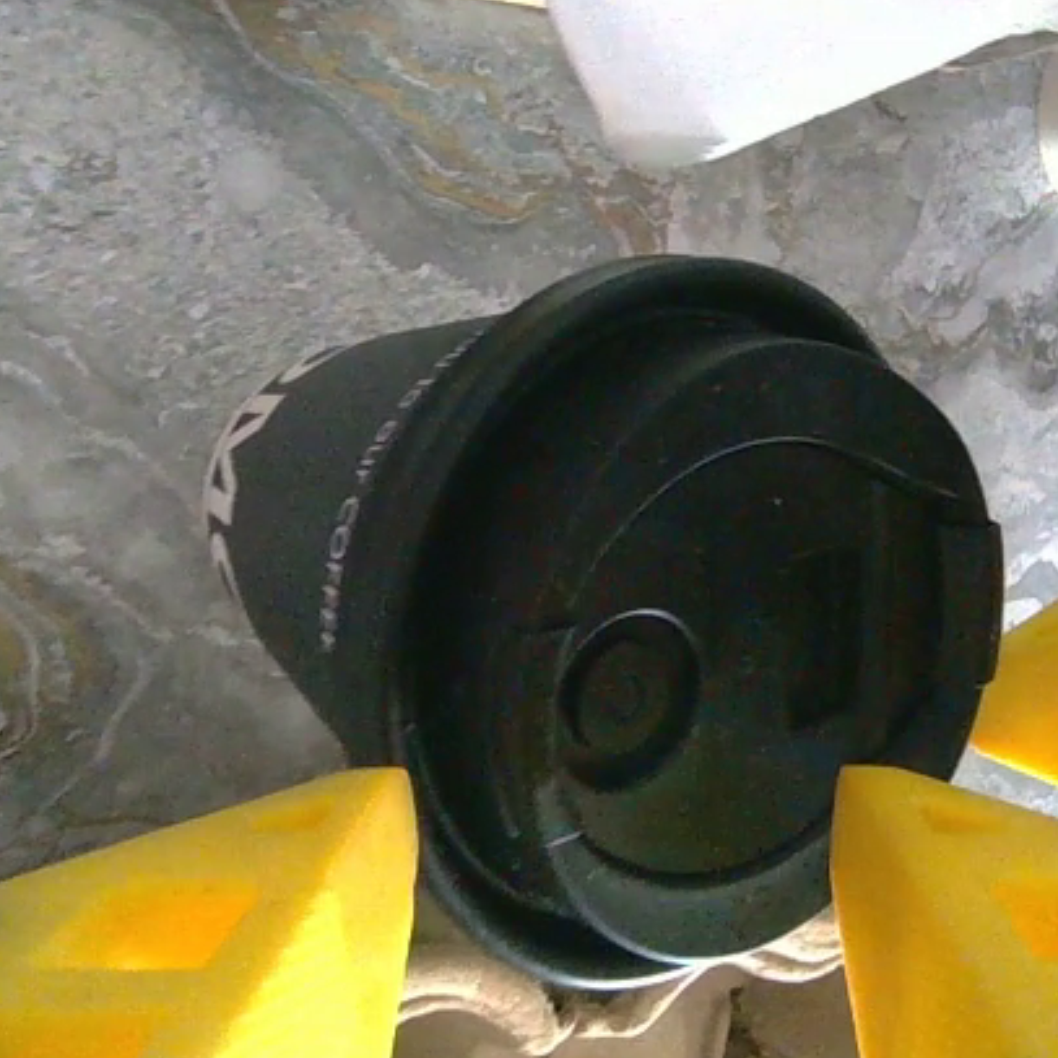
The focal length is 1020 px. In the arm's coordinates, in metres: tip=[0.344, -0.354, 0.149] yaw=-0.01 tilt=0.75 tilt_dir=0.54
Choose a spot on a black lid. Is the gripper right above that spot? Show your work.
Black lid: at (674, 651)
Where the gripper would land: (570, 797)
Error right in the picture ≈ 0.016 m
Error up in the picture ≈ 0.011 m
Picture right, in the arm's axes = (cos(yaw), sin(yaw)) = (cos(-0.01), sin(-0.01)) = (1.000, -0.010)
Picture up, in the arm's axes = (-sin(yaw), cos(yaw)) = (0.010, 1.000)
Move = error right × picture right + error up × picture up = 0.016 × (1.000, -0.010) + 0.011 × (0.010, 1.000) = (0.016, 0.011) m
Goal = tip + move = (0.344, -0.354) + (0.016, 0.011) = (0.360, -0.343) m
Distance to move = √(0.016² + 0.011²) = 0.019 m
Lined up (within 0.02 m)? 0.019 < 0.02, so yes
